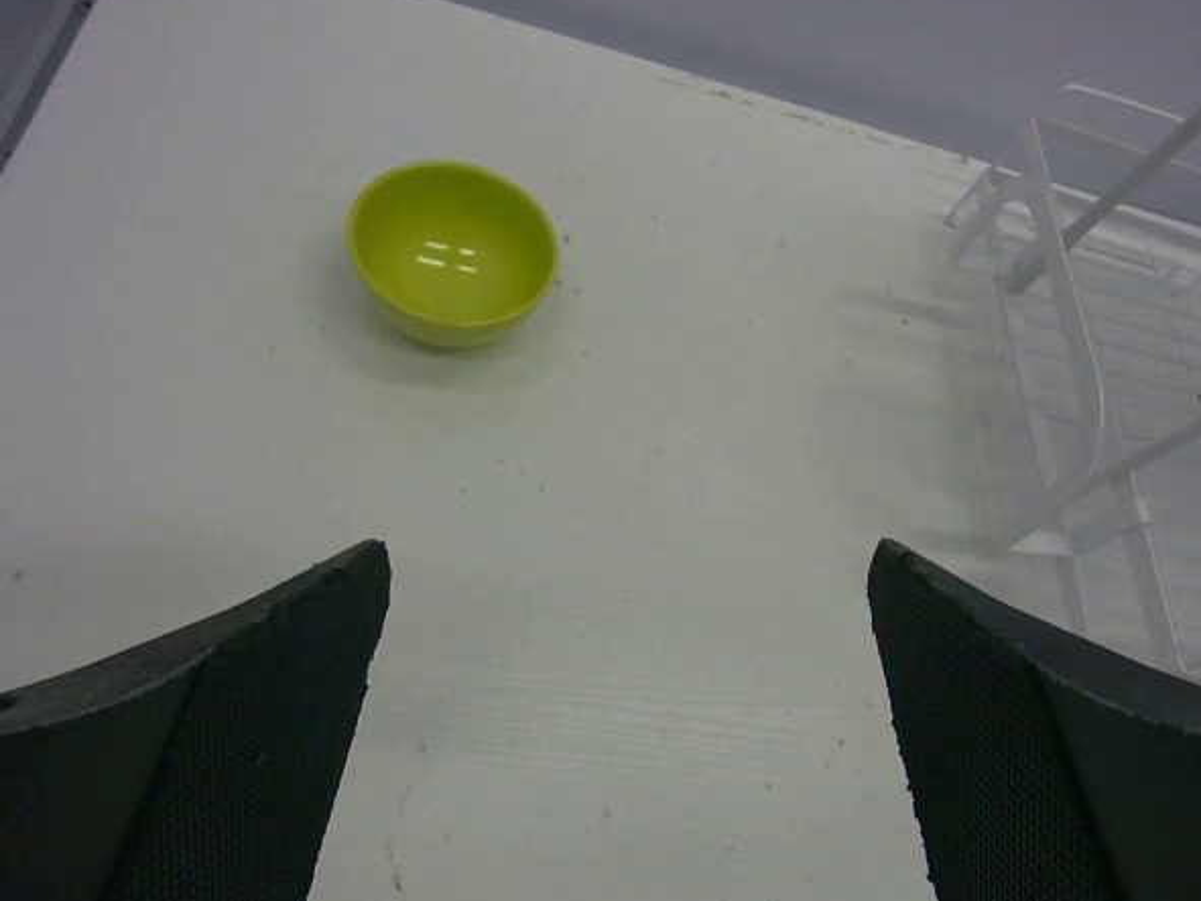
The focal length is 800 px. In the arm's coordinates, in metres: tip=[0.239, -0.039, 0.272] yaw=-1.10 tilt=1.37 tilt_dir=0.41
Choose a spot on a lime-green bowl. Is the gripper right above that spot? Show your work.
Lime-green bowl: at (454, 247)
Going straight down, the gripper lands at: (475, 785)
Gap right in the image ~ -0.047 m
Gap up in the image ~ 0.289 m
Image right, in the arm's axes = (cos(yaw), sin(yaw)) = (cos(-1.10), sin(-1.10)) = (0.454, -0.891)
Image up, in the arm's axes = (-sin(yaw), cos(yaw)) = (0.891, 0.454)
Move = gap right * image right + gap up * image up = -0.047 * (0.454, -0.891) + 0.289 * (0.891, 0.454) = (0.236, 0.173) m
New position = tip + move = (0.239, -0.039) + (0.236, 0.173) = (0.475, 0.134) m
Length of the move = sqrt(0.236**2 + 0.173**2) = 0.293 m
Lined up (within 0.02 m)? 0.293 >= 0.02, so no
